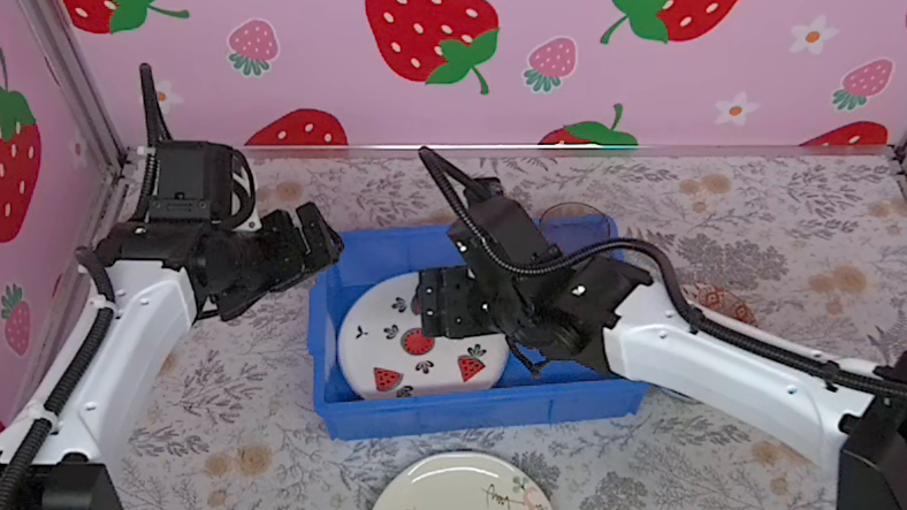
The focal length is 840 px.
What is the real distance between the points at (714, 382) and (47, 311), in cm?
91.0
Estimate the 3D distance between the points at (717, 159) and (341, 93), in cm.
55.8
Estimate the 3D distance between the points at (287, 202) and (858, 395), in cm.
85.5
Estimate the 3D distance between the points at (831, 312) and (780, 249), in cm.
11.1
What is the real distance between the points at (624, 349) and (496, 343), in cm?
43.0
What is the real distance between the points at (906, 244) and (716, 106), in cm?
31.8
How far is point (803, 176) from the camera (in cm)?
121.9
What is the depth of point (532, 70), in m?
1.176
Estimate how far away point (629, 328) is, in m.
0.596
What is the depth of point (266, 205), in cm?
118.0
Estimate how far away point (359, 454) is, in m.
0.945
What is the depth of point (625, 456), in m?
0.949
